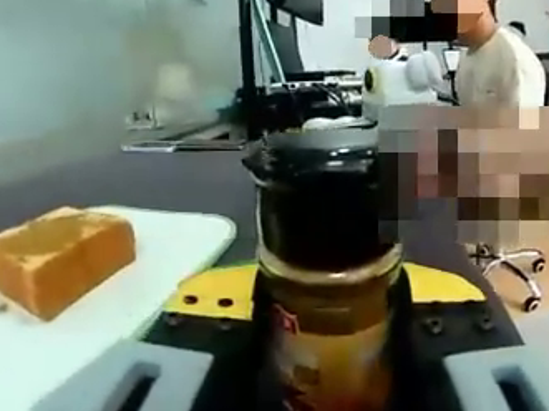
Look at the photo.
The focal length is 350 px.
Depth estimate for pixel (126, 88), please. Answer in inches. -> It's roughly 38.0 in from the lens.
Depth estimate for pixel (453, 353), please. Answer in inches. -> It's roughly 2.7 in from the lens.
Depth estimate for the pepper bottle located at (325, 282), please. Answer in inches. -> It's roughly 3.3 in from the lens.
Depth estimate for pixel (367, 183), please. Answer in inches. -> It's roughly 3.0 in from the lens.
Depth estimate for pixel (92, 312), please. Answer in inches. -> It's roughly 7.2 in from the lens.
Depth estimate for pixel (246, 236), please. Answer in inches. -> It's roughly 11.7 in from the lens.
